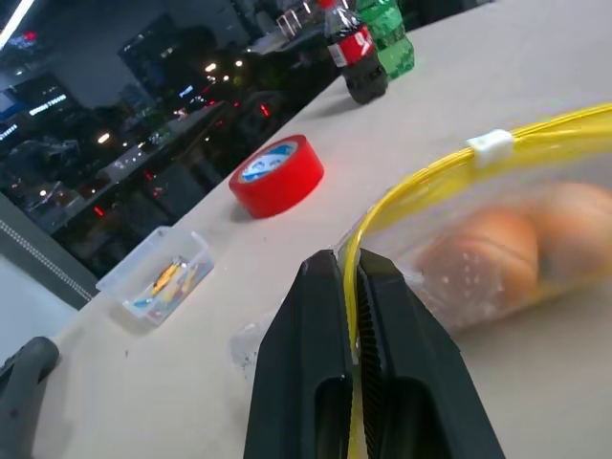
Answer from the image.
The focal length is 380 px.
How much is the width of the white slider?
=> about 13 mm
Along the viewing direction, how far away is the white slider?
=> about 118 mm
